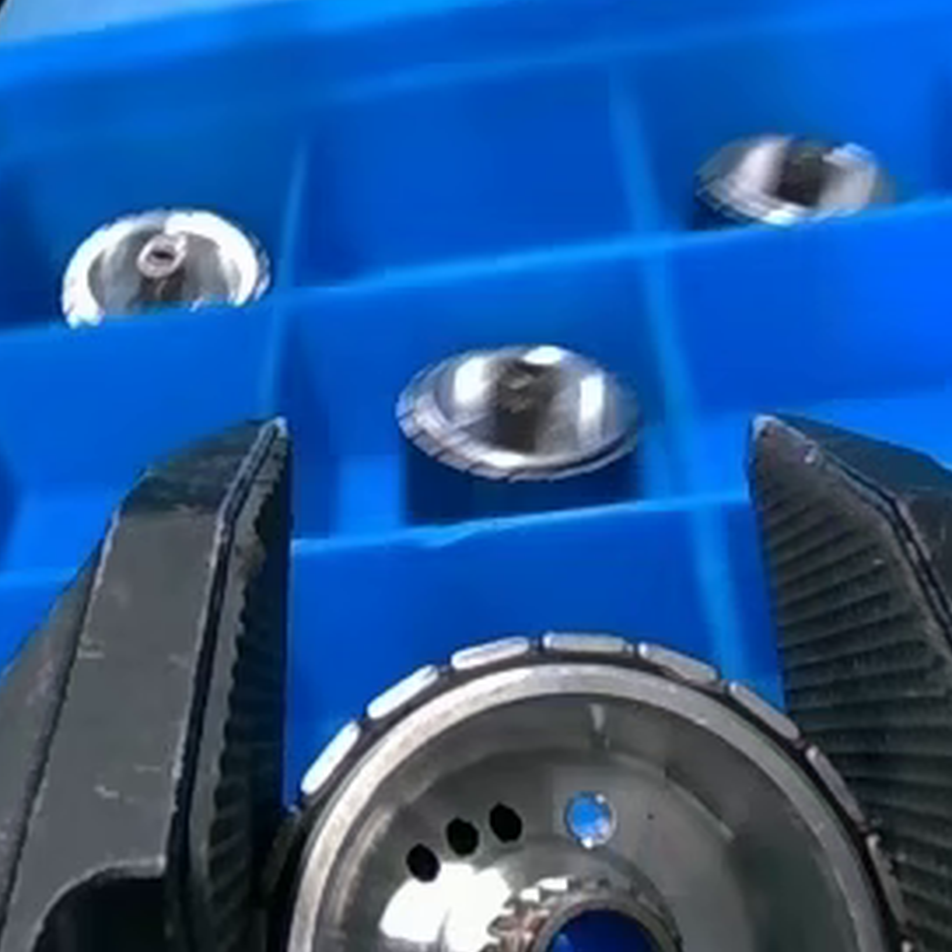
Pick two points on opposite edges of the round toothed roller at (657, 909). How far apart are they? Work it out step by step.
Actual size: about 3.3 cm
Opposite edges: (274, 909), (894, 909)
Size in pixels = 894 - 274 = 620 px
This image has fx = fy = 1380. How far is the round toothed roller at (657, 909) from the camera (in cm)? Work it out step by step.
Distance = focal length * actual size / size in pixels = 1380 * 3.3 / 620 = 7.3 cm
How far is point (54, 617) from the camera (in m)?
0.073
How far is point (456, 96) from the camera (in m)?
0.216
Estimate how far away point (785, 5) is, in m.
0.205
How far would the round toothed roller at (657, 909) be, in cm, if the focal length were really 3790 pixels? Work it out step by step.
Distance = focal length * actual size / size in pixels = 3790 * 3.3 / 620 = 20.2 cm
